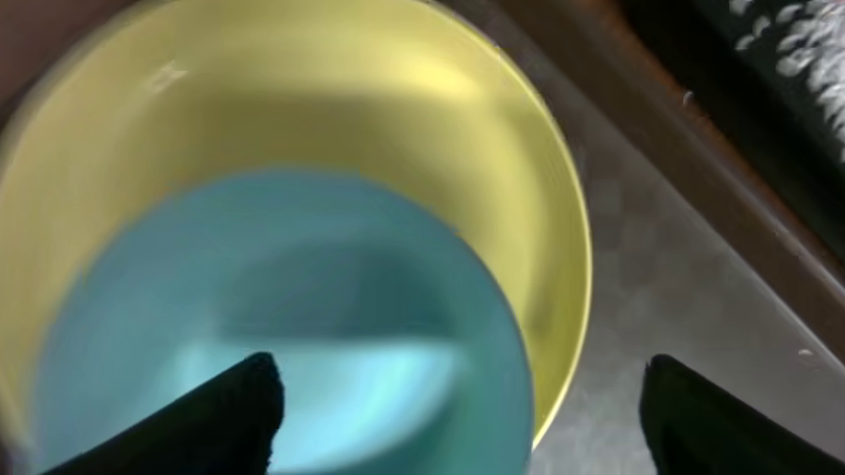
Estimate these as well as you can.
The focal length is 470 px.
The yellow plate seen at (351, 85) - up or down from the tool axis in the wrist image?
up
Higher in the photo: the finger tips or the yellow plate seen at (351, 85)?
the yellow plate seen at (351, 85)
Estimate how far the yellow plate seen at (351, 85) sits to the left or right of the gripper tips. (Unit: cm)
left by 3.6 centimetres
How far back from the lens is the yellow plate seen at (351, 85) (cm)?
16.3 centimetres
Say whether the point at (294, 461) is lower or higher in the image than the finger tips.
lower
